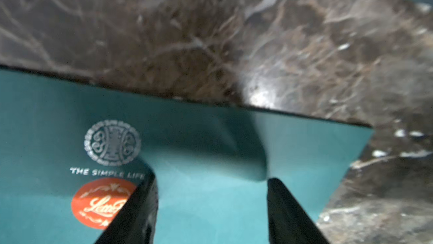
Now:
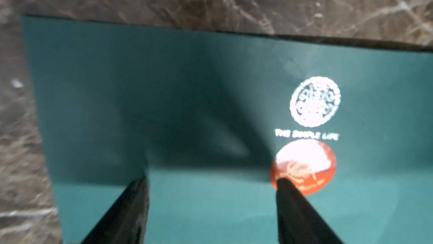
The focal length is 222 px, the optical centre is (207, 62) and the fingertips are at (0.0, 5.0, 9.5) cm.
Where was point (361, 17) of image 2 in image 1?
[152, 50]
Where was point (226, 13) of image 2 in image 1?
out of view
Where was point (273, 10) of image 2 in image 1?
[41, 31]
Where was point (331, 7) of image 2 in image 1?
[113, 35]
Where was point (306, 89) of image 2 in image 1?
[101, 131]
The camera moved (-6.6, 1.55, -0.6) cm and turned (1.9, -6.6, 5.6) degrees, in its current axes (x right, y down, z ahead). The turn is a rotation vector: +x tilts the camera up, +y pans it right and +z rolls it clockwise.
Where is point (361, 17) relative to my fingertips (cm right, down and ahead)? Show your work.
In image 1: (152, 50)
Lens distortion: small
Without the rotation = (152, 50) rotated by (-1.9, 6.6, -5.6) degrees = (178, 62)
Disparity in x = 178 - 361 = -183 px
Pixels from centre = 178 - 207 = -29 px
Depth = (focal length * move right - pixels from centre * move ahead) / disparity = (222 * (-6.6) - (-29) * (-0.6)) / (-183) = (-1465.2 - 17.4) / (-183) = -1482.6 / (-183) = 8.1 cm
Right of the camera ≈ 5.7 cm
Down from the camera ≈ -1.5 cm
Offset = (right, down, depth) - fingertips = (5.7, -1.5, 8.1) - (0.0, 5.0, 9.5) = (5.7, -6.5, -1.4) cm
Would closing now pinch that exact spot? no
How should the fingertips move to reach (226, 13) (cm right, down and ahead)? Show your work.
In image 1: out of view, so can't triangulate
Estimated depth ≈ 7.8 cm
Right of the camera = (x - centre x) * depth / focal length = (226 - 207) * 7.8 / 222 = 0.7 cm
Down from the camera = (y - centre y) * depth / focal length = (13 - 62) * 7.8 / 222 = -1.7 cm
Offset = (right, down, depth) - fingertips = (0.7, -1.7, 7.8) - (0.0, 5.0, 9.5) = (0.7, -6.7, -1.7) cm
Would closing now pinch that exact spot? no
